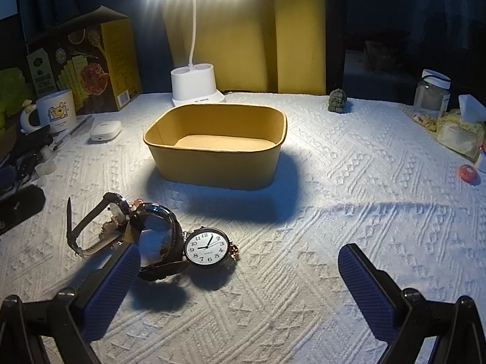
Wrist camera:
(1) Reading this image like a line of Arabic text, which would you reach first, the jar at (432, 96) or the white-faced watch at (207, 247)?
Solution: the jar
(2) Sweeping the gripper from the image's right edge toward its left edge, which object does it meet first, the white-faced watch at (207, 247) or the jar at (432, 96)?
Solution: the jar
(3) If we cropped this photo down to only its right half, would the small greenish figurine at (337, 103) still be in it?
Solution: yes
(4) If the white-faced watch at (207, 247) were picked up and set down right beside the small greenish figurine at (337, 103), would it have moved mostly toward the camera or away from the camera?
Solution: away from the camera
